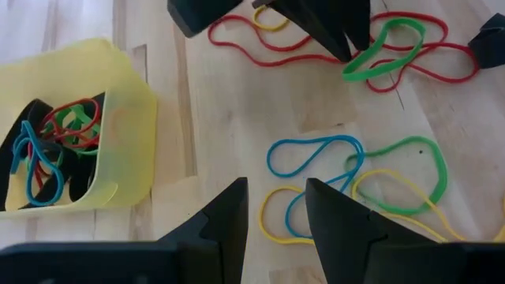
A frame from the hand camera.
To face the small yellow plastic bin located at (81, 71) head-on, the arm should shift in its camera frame up.
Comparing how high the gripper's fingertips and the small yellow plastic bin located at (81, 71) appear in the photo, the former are lower.
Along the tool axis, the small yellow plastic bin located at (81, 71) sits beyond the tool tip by 129 millimeters.
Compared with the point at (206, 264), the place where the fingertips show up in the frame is higher.
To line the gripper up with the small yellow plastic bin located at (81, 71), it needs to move 160 millimeters to the left.
